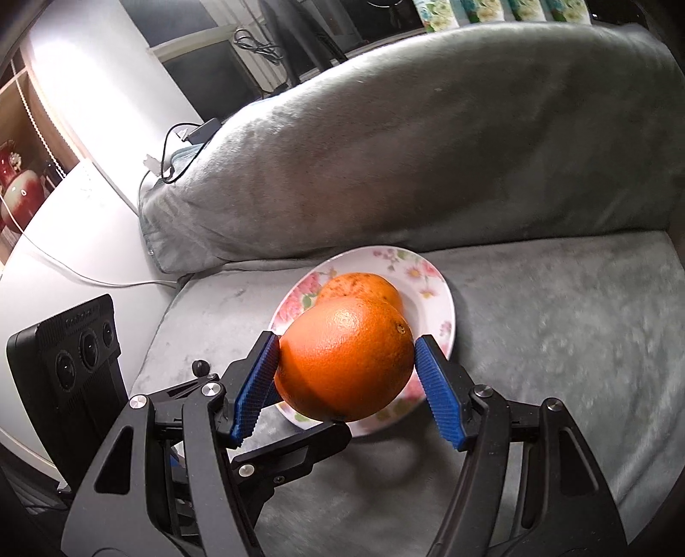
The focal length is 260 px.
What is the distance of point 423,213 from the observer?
232mm

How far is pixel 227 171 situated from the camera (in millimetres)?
248

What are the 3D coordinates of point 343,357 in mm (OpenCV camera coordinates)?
(0, 35, 101)

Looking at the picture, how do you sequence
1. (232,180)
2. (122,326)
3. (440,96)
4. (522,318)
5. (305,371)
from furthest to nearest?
1. (122,326)
2. (232,180)
3. (522,318)
4. (440,96)
5. (305,371)

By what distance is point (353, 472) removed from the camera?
0.513 ft

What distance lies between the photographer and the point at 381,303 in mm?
122

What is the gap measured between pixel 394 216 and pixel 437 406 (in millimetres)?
190

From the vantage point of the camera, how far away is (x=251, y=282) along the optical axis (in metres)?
0.39

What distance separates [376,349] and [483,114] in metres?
0.17

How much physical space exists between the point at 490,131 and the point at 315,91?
13.7cm

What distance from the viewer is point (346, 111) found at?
17.4cm

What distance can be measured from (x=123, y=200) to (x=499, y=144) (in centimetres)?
64.8

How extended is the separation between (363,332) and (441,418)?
0.05m

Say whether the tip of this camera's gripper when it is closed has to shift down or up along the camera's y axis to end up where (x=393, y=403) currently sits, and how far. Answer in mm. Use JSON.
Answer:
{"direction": "down", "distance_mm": 55}

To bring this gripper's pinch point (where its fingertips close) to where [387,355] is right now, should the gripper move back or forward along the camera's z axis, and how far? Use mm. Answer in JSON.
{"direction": "back", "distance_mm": 25}

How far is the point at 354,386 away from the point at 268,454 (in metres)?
0.05

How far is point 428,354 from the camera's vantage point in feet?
0.33

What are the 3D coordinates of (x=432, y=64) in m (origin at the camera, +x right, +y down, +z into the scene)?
(0.058, -0.137, 0.129)

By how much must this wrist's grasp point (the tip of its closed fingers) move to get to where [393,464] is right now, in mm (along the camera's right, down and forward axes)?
(34, 103, 20)

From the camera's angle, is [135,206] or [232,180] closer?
[232,180]

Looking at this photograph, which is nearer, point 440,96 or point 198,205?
point 440,96

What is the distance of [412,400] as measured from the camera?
0.15 metres

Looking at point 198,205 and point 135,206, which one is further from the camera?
point 135,206

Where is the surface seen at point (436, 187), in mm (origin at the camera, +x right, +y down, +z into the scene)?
(77, -70, 204)

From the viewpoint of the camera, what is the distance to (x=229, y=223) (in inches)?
12.67

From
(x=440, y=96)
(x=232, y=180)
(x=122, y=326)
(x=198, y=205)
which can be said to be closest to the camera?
(x=440, y=96)

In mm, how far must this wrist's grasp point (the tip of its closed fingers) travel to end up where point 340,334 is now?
26
